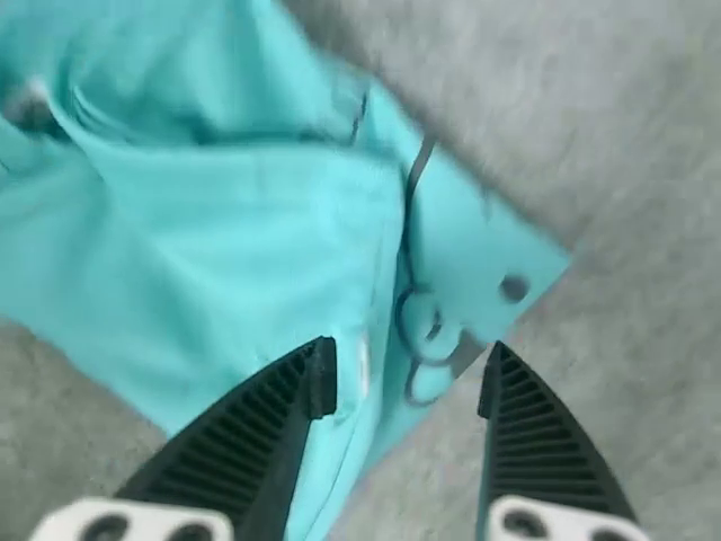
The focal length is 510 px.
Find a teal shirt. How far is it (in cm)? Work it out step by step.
Pixel: (227, 237)
Edges: (90, 375), (342, 60)
Size in the image = sqrt((342 - 90)^2 + (375 - 60)^2) = 403 px
Real size: about 13.4 cm
Depth = focal length * real size / size in the image = 510 * 13.4 / 403 = 17.0 cm
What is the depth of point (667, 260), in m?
0.18
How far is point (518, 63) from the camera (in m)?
0.16
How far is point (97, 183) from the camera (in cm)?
15.7
